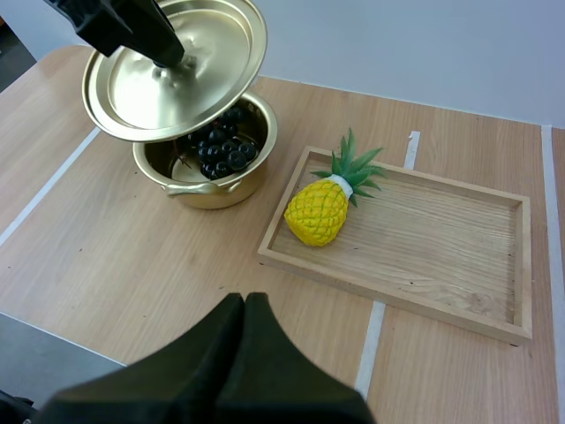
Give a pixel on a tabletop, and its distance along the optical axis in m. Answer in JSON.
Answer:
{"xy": [133, 266], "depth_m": 0.383}

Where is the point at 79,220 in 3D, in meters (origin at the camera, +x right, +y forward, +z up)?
(-0.254, 0.422, -0.007)

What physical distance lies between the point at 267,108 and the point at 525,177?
32.5 centimetres

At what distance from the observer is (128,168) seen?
46.4cm

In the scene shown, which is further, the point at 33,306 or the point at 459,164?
the point at 459,164

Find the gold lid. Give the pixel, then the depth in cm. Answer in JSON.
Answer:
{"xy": [190, 88], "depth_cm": 28.7}

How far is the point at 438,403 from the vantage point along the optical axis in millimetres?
293

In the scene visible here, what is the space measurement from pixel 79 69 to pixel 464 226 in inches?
25.83

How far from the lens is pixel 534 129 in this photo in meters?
0.455

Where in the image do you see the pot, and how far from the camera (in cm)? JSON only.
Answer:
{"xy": [207, 189], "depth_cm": 32.4}

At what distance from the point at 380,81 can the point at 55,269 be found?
483 mm

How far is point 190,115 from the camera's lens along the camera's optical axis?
280 mm

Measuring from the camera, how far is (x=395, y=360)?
0.313 m

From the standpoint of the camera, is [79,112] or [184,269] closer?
[184,269]

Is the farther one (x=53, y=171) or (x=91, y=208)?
(x=53, y=171)

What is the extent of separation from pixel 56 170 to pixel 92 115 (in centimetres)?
23.6

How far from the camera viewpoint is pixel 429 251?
36.2 cm

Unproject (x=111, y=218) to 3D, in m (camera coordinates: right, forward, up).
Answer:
(-0.213, 0.421, -0.005)

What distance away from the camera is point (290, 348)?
0.079 m

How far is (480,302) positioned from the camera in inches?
12.97
